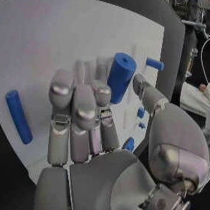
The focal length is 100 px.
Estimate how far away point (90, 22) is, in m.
0.111
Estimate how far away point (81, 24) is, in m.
0.104
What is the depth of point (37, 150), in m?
0.101
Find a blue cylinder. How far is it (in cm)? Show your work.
Pixel: (121, 77)
Edges: (109, 76), (130, 81)
Apparent size = sqrt((130 - 109)^2 + (81 - 76)^2) = 22 px
Real size ≈ 3.0 cm
Distance from the camera = focal length * real size / apparent size = 100 * 3.0 / 22 = 13.6 cm
